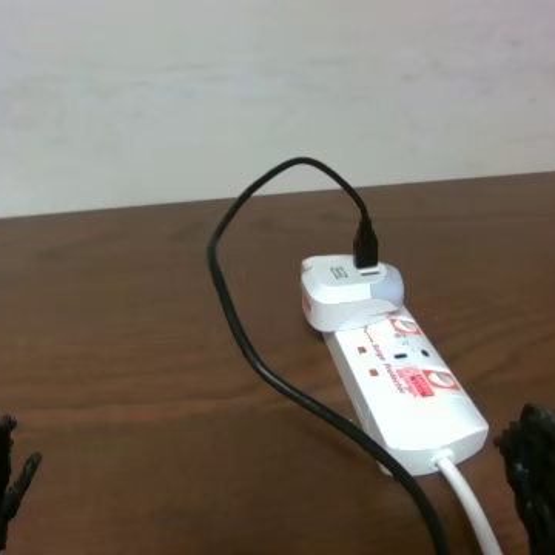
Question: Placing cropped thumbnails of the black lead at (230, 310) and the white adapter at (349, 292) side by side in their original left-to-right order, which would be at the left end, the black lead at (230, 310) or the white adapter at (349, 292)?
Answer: the black lead

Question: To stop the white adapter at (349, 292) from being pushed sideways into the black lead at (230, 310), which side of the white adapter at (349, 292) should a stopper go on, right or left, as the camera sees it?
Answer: left

